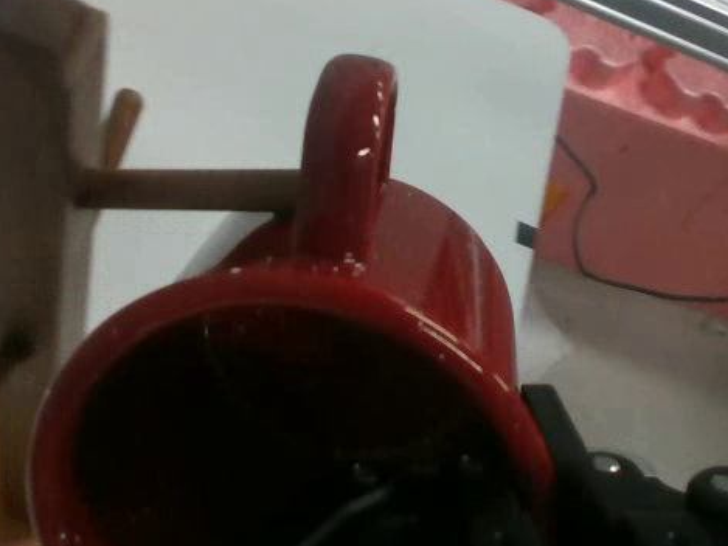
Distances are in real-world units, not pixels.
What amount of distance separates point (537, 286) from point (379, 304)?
1184 millimetres

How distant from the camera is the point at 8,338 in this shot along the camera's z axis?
10.19 inches

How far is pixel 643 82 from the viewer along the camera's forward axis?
1080 mm

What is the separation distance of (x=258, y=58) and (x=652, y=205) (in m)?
0.71

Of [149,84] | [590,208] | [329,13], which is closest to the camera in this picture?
[149,84]

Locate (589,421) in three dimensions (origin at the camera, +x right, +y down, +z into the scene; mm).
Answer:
(289, 190, 1213)

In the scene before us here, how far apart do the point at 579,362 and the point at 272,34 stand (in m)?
0.77

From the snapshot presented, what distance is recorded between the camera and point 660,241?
124.1 centimetres

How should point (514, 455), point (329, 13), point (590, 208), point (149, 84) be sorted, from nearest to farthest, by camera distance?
point (514, 455) < point (149, 84) < point (329, 13) < point (590, 208)

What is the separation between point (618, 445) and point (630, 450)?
17 millimetres

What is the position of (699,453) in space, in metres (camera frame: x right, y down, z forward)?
(0.436, 0.236, 1.237)

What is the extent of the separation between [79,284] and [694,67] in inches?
37.93

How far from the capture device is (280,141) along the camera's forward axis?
23.29 inches

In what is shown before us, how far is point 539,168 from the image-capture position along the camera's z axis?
0.64m

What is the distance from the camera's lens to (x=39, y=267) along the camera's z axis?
23.0cm

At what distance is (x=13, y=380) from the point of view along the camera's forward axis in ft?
0.92

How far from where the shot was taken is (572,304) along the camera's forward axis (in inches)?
51.11

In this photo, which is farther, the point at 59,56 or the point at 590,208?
the point at 590,208

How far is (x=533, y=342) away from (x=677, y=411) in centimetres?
21.4

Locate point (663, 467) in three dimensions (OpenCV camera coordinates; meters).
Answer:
(0.381, 0.248, 1.210)

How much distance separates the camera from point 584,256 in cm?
129.9

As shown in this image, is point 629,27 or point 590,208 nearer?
point 629,27

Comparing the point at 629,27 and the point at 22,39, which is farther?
the point at 629,27
